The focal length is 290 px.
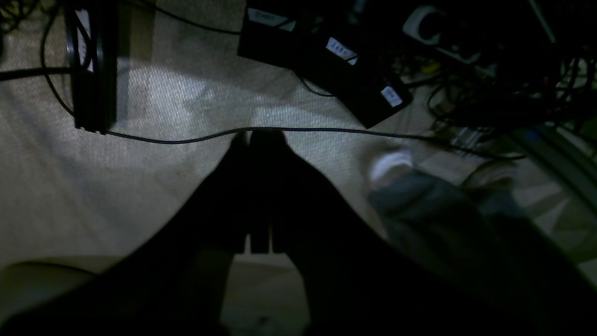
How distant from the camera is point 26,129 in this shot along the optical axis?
0.60 m

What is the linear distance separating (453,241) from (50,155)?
964 millimetres

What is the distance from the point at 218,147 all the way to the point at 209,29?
0.26 meters

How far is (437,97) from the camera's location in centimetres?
67.1

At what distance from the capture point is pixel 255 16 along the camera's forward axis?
0.52 m

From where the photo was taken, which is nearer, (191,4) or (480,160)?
(191,4)

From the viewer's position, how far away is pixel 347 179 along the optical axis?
2.593 feet

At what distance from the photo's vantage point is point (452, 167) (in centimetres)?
80.3

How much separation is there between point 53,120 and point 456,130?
931 mm

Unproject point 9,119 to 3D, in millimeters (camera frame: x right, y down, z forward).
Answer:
(-624, -104, 584)

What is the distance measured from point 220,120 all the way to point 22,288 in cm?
76.9

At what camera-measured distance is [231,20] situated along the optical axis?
537 mm

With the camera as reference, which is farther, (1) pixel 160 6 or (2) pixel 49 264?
(2) pixel 49 264

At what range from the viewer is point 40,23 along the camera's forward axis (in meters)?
0.50

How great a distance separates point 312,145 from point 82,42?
1.676 ft

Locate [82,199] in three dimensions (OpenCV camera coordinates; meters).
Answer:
(-0.570, 0.083, 0.730)

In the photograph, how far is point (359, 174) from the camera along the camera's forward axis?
30.89 inches

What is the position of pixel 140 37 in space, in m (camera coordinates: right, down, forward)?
(-0.301, -0.247, 0.531)

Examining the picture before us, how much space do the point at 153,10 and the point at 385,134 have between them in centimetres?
55.8

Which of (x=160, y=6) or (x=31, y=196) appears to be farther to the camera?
(x=31, y=196)

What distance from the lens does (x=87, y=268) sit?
35.14 inches
